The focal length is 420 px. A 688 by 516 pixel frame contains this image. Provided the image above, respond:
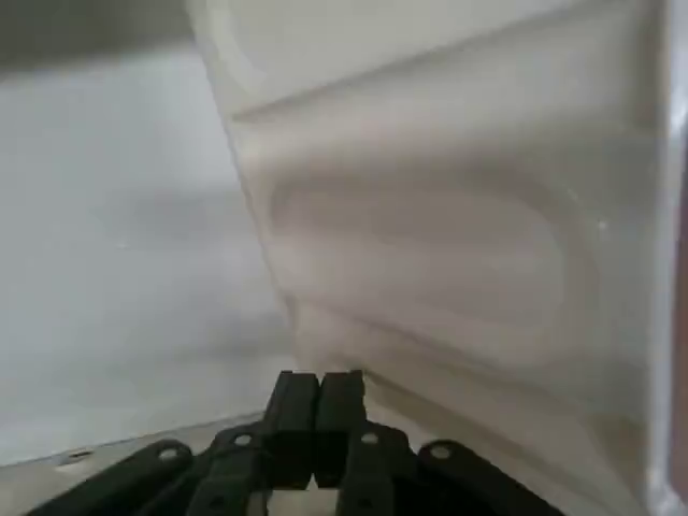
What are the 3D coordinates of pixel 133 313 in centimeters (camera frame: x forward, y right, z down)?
(22.4, -11.5, 2.8)

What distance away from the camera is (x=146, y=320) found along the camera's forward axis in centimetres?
22.6

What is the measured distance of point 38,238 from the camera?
207 millimetres

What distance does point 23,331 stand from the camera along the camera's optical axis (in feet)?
0.722

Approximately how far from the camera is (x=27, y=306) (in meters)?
0.216

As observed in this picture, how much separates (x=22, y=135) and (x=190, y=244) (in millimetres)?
90

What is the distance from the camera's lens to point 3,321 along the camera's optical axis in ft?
0.714

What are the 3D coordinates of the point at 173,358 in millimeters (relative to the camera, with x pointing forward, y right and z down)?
(234, -98, 54)

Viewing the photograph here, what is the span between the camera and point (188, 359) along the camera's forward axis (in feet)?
0.773

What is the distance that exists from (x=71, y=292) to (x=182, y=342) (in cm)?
6.2

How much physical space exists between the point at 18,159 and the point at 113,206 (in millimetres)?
46

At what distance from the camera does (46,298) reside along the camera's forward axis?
0.709 feet

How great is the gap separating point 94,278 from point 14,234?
41mm

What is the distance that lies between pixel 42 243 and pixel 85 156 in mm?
51

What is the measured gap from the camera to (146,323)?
0.226 m

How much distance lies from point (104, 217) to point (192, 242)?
0.044 m

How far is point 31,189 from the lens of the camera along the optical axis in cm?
20.0

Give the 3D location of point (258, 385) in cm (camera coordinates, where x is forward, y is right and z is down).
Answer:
(24.5, -5.2, 7.2)
